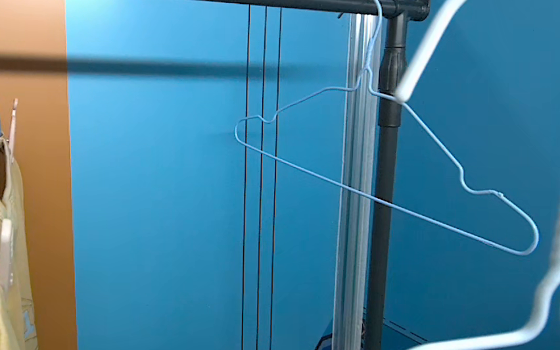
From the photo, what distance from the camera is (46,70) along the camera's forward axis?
1.787 ft

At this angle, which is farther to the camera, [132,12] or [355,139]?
[355,139]

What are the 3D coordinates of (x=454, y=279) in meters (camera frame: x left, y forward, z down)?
(-0.294, 0.876, 0.169)

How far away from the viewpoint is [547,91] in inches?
29.18

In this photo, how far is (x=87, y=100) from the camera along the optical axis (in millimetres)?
590

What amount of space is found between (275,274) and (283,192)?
0.155 meters

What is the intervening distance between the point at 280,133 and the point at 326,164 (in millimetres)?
147

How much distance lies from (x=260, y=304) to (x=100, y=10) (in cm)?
59.2

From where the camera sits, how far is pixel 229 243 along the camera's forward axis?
0.814m

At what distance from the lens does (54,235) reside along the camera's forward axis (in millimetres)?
588

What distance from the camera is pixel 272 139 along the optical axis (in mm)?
844

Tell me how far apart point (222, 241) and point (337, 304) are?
0.363 m

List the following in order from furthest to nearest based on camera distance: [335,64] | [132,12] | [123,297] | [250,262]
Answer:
[335,64] → [250,262] → [123,297] → [132,12]

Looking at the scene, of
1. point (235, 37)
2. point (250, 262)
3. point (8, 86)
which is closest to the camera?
point (8, 86)

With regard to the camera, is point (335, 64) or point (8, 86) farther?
point (335, 64)

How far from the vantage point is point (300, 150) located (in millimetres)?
899

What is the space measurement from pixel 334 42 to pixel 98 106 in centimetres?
50.2

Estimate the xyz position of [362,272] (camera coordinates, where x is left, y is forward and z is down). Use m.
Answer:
(-0.165, 1.017, 0.192)

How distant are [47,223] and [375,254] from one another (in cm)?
45.5

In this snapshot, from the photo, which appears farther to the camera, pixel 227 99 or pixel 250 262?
pixel 250 262

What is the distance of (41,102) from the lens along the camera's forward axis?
1.788ft

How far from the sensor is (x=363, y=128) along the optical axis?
958 millimetres

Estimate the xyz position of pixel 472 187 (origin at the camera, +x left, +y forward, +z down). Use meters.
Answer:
(-0.310, 0.835, 0.017)
